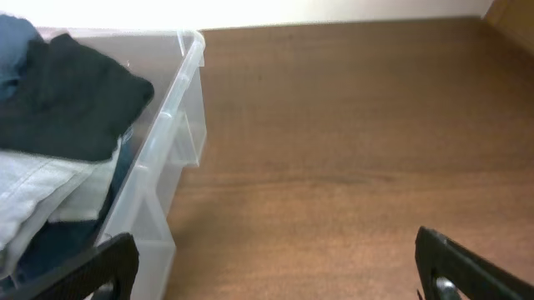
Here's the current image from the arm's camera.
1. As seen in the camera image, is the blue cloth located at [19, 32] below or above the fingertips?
Above.
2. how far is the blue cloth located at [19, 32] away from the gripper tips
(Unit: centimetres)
33.1 centimetres.
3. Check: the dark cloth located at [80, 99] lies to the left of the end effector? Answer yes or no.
Yes
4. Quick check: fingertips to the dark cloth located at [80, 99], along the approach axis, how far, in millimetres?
Approx. 173 millimetres.
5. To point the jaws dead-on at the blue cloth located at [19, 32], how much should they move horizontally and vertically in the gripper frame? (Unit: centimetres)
24.3 centimetres left, 6.5 centimetres up.
